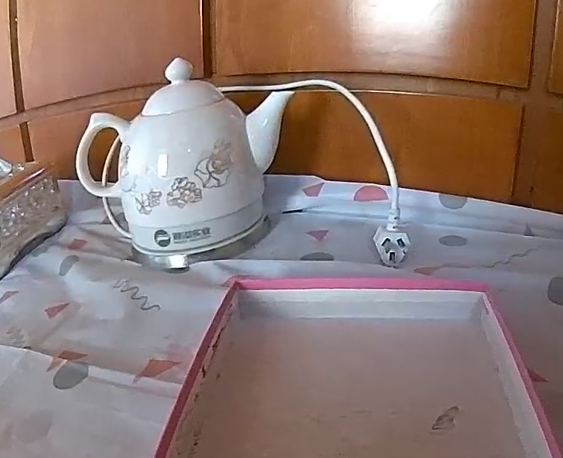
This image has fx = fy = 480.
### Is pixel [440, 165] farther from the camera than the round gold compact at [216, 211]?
Can't see any round gold compact

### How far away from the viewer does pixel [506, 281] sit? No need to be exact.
0.36 m

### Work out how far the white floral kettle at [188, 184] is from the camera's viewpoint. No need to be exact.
0.43 m

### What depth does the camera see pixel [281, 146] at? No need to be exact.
0.58 m

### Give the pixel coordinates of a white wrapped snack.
Not found

